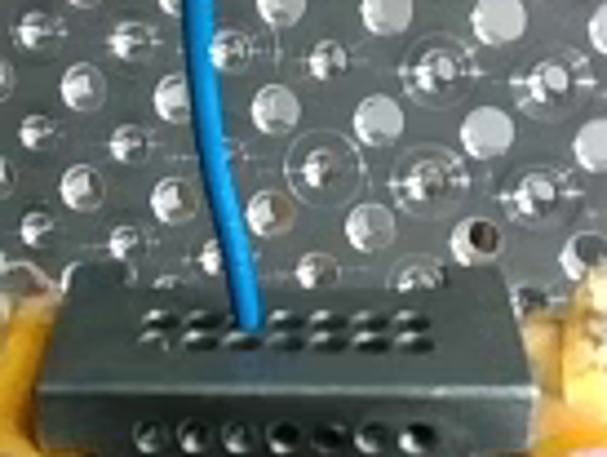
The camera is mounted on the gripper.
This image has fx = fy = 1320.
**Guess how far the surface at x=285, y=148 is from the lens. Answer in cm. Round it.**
25cm

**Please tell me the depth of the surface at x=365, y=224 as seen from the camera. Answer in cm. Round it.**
25cm

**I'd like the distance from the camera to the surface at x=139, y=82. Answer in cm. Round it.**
25cm

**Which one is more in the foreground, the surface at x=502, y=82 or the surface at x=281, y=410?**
the surface at x=281, y=410

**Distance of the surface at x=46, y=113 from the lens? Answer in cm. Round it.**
26cm

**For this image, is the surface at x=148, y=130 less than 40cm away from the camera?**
yep

